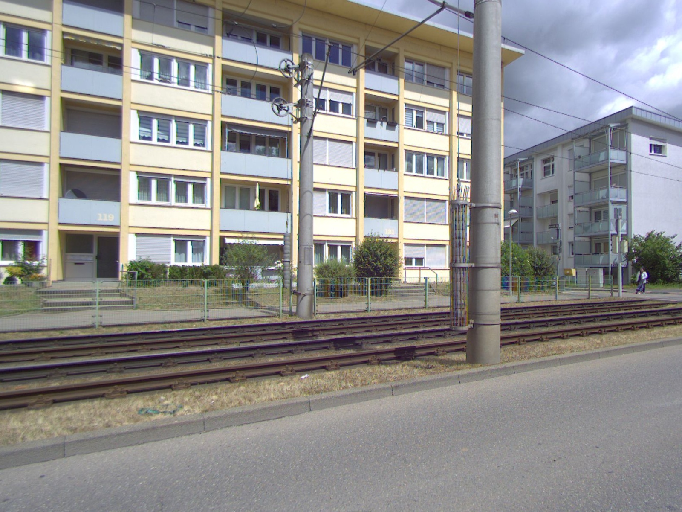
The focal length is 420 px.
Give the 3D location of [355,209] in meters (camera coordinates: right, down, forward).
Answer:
(0.80, -2.44, 22.91)

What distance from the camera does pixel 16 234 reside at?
1746cm

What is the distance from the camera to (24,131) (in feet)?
57.3

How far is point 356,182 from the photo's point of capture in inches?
902

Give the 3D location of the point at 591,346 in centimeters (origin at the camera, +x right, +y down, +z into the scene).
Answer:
(398, 138, 647)

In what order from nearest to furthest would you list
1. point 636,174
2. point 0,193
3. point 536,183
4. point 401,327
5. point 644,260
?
point 401,327
point 0,193
point 644,260
point 636,174
point 536,183

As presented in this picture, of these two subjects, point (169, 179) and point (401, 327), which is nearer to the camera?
point (401, 327)

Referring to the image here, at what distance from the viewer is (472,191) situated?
626cm

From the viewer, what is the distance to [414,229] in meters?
24.4

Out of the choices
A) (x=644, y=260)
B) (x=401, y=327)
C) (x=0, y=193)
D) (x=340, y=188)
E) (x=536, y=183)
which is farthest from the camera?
(x=536, y=183)

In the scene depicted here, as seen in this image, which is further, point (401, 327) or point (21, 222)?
point (21, 222)

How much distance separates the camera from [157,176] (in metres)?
19.7

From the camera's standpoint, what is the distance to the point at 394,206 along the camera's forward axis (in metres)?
24.0

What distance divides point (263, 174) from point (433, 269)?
36.7ft

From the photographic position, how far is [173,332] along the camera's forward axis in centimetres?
992

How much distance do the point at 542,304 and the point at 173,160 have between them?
1697cm

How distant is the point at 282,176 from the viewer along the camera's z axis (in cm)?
2132

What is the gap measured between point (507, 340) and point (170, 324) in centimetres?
815

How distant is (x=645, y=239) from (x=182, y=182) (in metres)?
31.7

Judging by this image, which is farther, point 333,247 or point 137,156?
point 333,247

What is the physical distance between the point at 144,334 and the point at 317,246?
1349 cm

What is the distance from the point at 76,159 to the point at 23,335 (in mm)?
10970

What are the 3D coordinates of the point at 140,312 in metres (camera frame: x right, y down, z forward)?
(-5.87, 1.58, 12.63)
